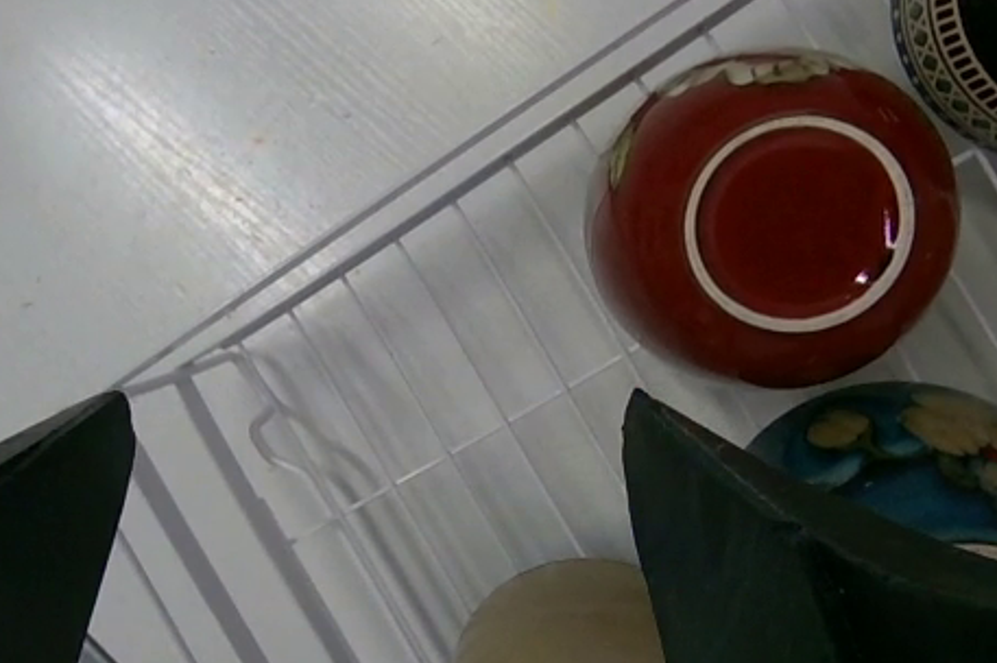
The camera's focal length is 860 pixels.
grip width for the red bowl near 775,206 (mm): 100
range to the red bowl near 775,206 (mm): 233
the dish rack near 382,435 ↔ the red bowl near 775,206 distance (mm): 204
